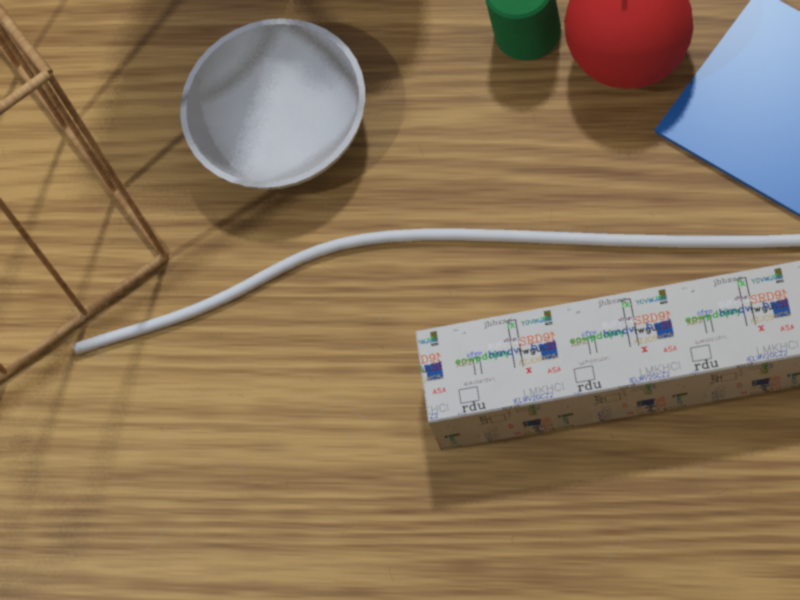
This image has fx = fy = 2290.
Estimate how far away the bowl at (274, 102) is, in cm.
113.9
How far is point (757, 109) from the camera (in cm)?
110.2
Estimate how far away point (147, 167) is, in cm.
114.7
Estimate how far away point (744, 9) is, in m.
1.123
